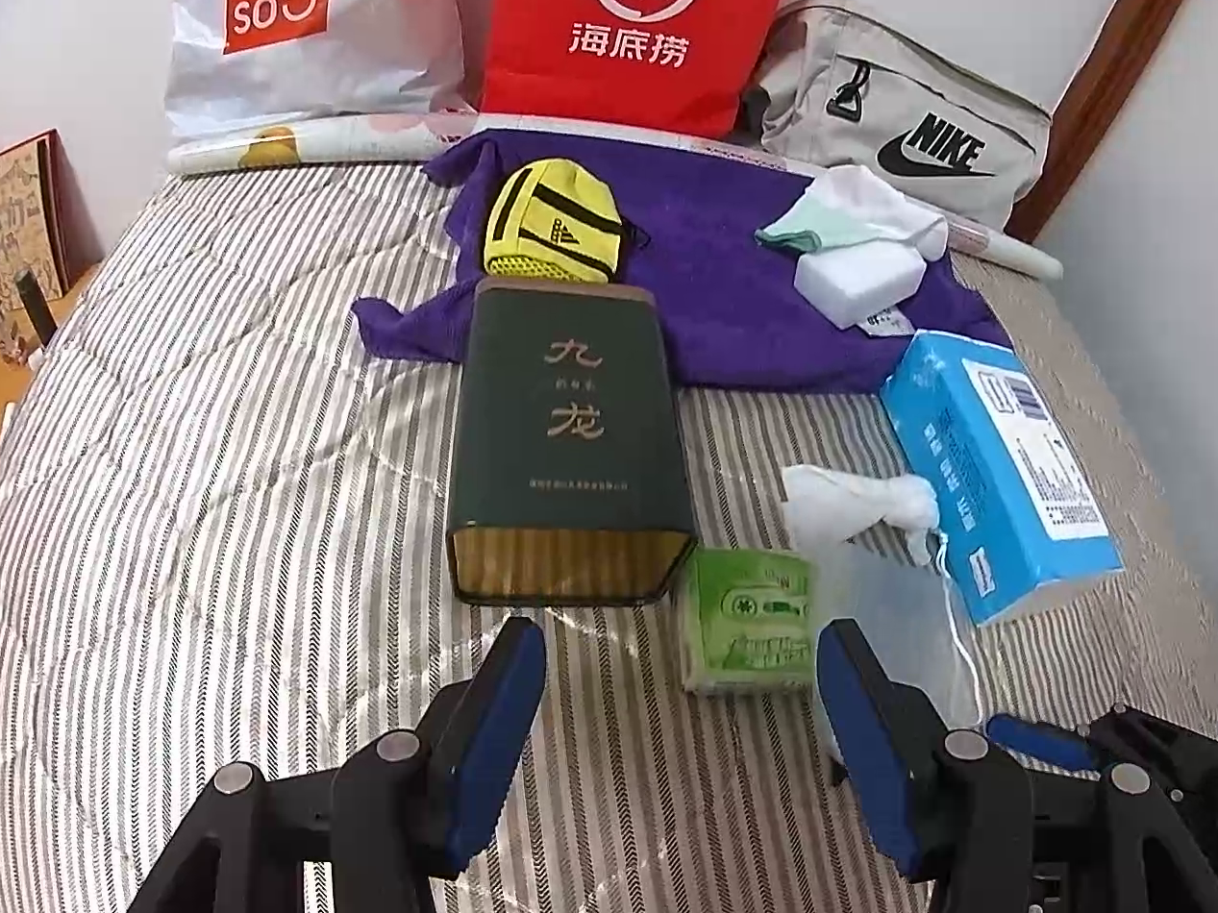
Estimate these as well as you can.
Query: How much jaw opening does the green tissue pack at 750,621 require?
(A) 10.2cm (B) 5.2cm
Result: B
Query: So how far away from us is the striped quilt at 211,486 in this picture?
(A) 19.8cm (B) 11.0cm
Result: A
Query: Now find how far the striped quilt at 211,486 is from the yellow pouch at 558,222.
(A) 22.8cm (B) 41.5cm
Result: A
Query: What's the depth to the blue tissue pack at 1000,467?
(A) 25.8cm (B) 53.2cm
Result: A
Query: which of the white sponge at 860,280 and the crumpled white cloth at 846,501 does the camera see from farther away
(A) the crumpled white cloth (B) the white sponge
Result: B
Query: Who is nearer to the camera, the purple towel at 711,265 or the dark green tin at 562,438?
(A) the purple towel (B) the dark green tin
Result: B
